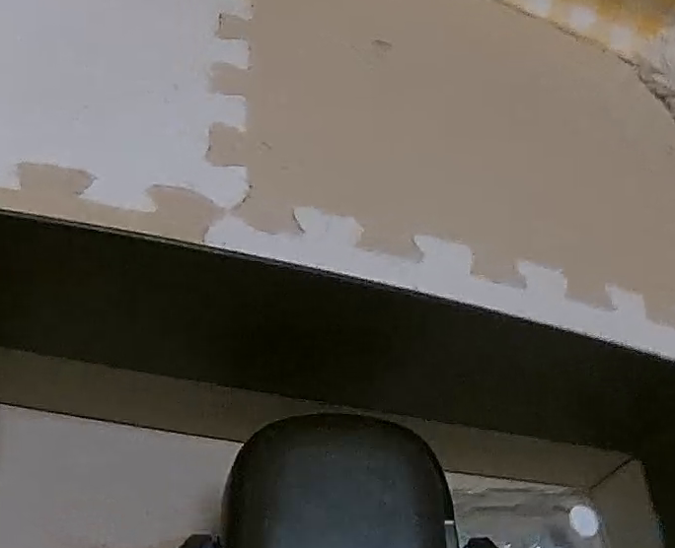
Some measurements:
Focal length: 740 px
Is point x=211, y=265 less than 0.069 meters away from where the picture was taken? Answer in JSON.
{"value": false}
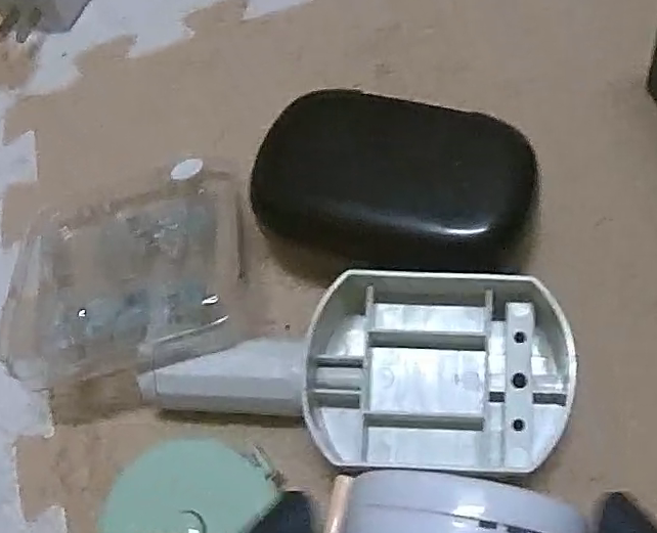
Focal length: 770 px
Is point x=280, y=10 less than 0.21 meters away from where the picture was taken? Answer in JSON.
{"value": false}
